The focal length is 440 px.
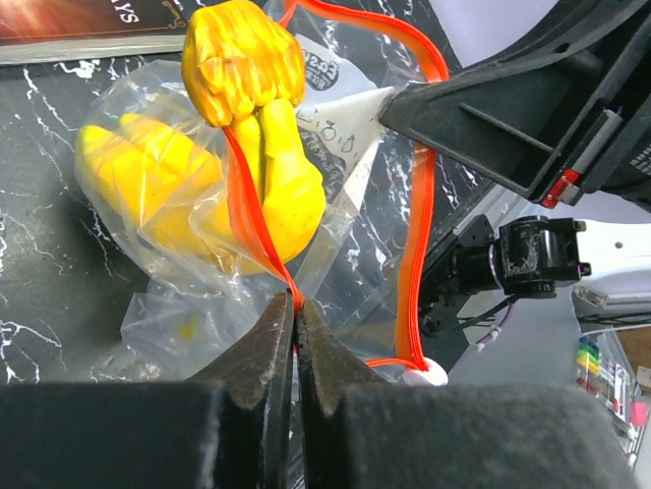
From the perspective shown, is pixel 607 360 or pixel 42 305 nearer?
pixel 42 305

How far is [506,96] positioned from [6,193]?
31.5 cm

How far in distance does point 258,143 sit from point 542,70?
13.4 cm

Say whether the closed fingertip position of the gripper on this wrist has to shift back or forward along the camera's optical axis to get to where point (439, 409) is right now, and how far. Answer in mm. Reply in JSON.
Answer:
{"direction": "back", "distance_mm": 116}

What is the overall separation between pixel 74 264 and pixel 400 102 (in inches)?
9.93

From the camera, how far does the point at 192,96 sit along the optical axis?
16.3 cm

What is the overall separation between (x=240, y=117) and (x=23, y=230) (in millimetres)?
219

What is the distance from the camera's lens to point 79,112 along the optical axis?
328 mm

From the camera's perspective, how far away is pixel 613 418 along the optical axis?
29.44 inches

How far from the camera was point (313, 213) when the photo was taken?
186mm

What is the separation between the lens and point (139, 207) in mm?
246

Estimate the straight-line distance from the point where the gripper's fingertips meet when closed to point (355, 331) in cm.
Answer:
32.4

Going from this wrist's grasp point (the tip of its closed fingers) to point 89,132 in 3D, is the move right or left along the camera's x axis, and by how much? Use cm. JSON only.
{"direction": "left", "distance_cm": 13.8}

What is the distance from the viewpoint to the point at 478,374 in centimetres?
57.7

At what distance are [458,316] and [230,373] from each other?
520 mm

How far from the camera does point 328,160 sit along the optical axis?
0.22 m

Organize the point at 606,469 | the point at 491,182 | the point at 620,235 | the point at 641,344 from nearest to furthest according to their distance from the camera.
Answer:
1. the point at 606,469
2. the point at 620,235
3. the point at 491,182
4. the point at 641,344

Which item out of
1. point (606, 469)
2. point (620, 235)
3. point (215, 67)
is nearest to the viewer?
point (606, 469)

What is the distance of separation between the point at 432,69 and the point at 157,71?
0.21m

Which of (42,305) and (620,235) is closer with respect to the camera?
(42,305)

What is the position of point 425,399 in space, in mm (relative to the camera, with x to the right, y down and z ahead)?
(7, 12, 33)

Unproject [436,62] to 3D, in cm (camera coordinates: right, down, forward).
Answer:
(5.2, -8.5, 21.0)

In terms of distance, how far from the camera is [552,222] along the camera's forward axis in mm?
474

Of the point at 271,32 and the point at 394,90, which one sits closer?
the point at 271,32

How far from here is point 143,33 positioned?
0.35 meters

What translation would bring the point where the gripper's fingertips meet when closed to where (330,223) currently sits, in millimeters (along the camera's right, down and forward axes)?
(13, -30, 66)

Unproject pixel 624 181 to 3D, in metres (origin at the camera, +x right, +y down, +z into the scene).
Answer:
(0.153, -0.032, 0.233)
